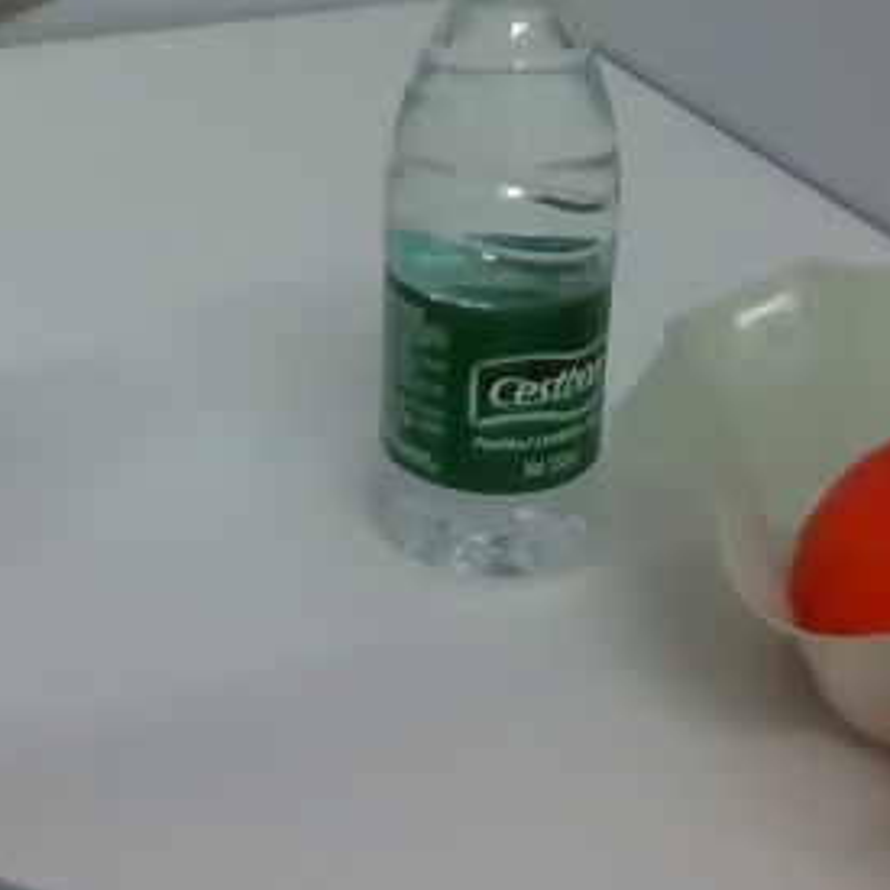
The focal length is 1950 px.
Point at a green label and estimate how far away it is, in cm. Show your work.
Pixel: (490, 386)
Opposite edges: (386, 382), (602, 395)
Size in pixels = sqrt((602 - 386)**2 + (395 - 382)**2) = 216 px
Physical size ~ 5.5 cm
Distance from the camera = focal length * physical size / size in pixels = 1950 * 5.5 / 216 = 49.7 cm
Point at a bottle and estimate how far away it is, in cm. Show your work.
Pixel: (506, 131)
Opposite edges: (385, 226), (615, 233)
Size in pixels = sqrt((615 - 385)**2 + (233 - 226)**2) = 230 px
Physical size ~ 5.7 cm
Distance from the camera = focal length * physical size / size in pixels = 1950 * 5.7 / 230 = 48.3 cm
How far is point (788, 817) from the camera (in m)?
0.435
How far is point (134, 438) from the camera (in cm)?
57.9
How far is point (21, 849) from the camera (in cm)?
42.1
